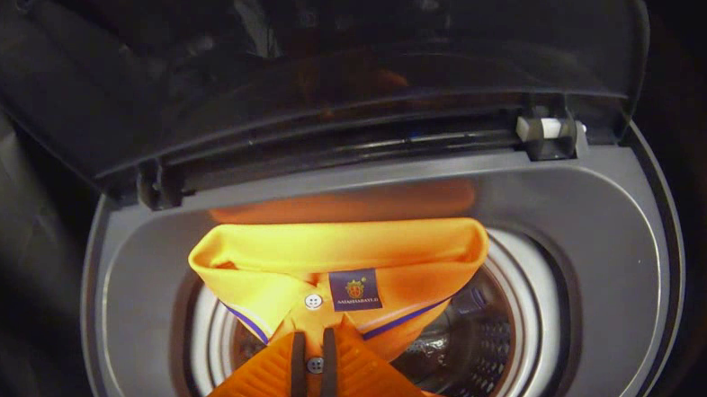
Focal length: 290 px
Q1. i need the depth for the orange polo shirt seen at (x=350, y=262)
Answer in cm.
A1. 15.4cm

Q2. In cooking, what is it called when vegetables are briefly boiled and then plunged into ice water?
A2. Blanching

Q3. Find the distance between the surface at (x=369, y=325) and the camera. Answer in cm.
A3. 13.4cm

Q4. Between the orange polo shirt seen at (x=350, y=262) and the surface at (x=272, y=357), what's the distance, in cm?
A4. 7.1cm

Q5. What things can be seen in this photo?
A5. An orange collared shirt, a grey washing machine with its dark lid open, and a pair of dark gripper fingers are in view.

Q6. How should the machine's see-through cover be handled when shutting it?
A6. Lower it gently, without slamming

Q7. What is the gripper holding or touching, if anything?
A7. The front of an orange shirt

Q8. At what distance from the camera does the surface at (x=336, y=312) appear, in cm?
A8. 13.8cm

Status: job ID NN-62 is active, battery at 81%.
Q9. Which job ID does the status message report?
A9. The job ID reported is NN-62.

